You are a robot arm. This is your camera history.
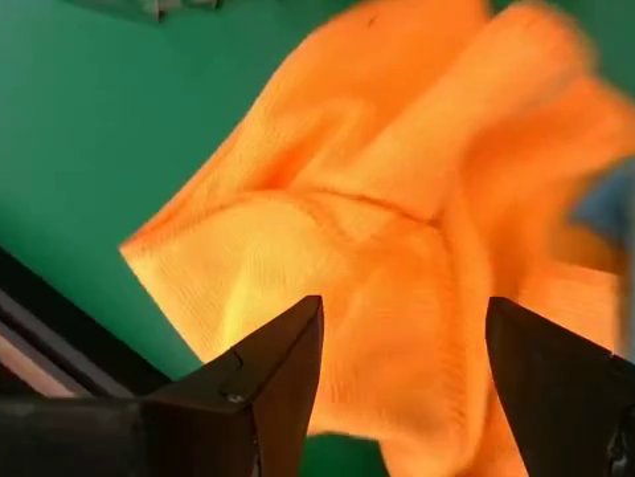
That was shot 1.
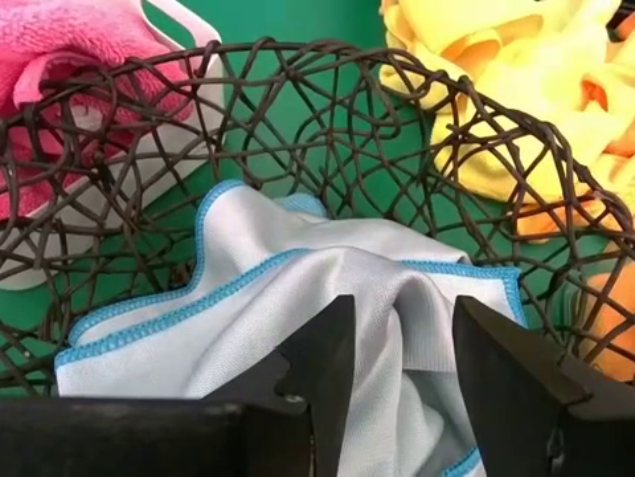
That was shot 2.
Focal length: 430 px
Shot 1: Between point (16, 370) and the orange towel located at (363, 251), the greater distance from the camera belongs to point (16, 370).
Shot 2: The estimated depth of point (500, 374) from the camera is 72 millimetres.
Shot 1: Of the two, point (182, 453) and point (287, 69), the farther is point (287, 69).
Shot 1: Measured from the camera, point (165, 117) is 183 millimetres away.
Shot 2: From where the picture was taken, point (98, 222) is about 240 millimetres away.
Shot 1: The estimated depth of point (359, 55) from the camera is 144 millimetres.
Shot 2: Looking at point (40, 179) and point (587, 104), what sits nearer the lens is point (40, 179).
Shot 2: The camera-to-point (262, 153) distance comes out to 268 millimetres.
